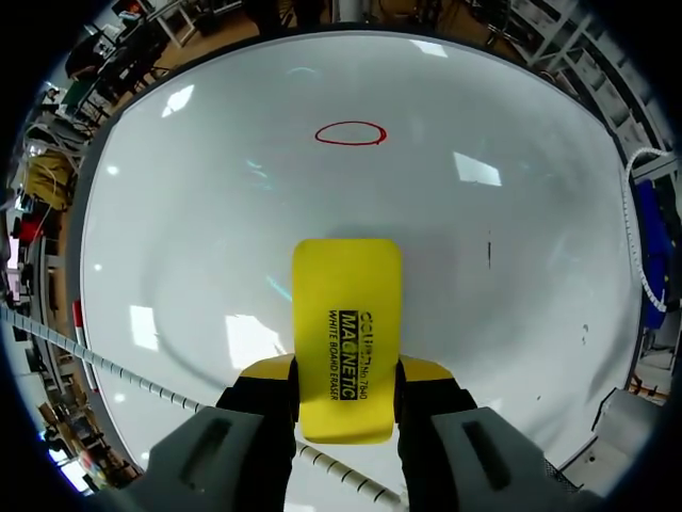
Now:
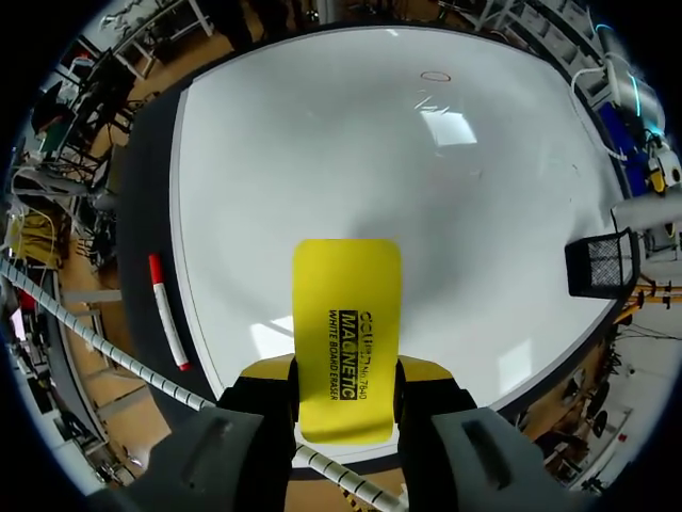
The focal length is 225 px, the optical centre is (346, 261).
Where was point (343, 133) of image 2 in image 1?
[159, 259]
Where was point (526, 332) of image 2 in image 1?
out of view
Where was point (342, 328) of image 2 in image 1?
moved
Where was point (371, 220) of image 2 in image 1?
[170, 378]
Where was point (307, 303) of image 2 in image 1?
moved
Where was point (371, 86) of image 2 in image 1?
[216, 168]
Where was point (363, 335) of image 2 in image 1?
moved
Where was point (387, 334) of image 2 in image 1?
moved
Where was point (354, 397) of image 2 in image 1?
moved
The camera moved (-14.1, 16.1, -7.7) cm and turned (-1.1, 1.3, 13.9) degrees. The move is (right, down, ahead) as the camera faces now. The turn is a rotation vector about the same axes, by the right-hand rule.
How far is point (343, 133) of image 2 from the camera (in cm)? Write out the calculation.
Same point in image 1: (159, 259)
Lens distortion: too large to triangulate
Depth by eye ≈ 20.3 cm
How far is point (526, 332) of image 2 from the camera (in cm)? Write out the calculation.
Same point in image 1: out of view, so can't triangulate
Depth by eye ≈ 18.8 cm
